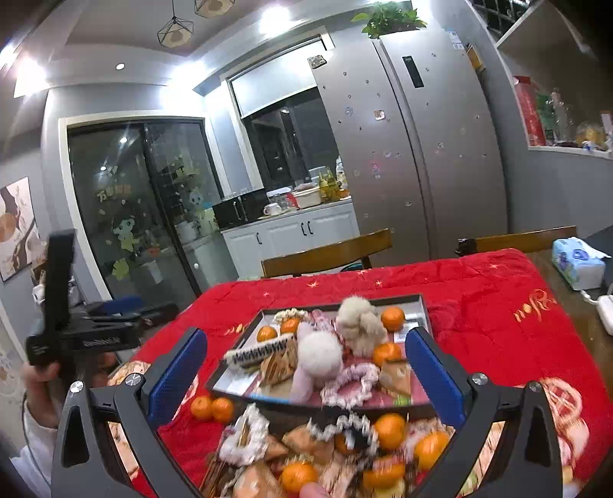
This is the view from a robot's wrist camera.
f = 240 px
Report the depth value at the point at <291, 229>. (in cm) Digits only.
193.5
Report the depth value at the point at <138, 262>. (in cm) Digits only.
148.5
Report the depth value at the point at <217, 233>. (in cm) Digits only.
235.3
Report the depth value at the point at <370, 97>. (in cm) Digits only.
97.8
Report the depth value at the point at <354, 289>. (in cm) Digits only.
52.2
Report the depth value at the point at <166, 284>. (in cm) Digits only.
171.5
